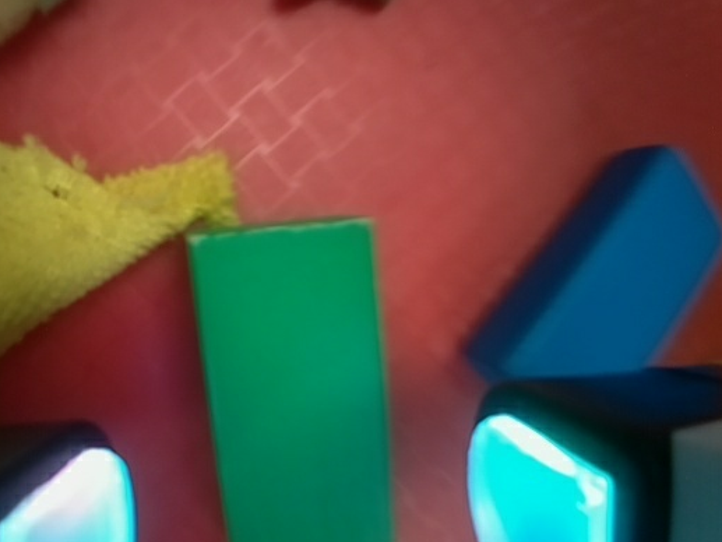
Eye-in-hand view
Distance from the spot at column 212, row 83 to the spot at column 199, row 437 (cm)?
6.3 cm

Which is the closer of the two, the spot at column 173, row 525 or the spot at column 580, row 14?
the spot at column 173, row 525

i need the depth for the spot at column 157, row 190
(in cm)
7.1 cm

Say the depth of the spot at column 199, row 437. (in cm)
7.9 cm

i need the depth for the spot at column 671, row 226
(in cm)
9.8 cm

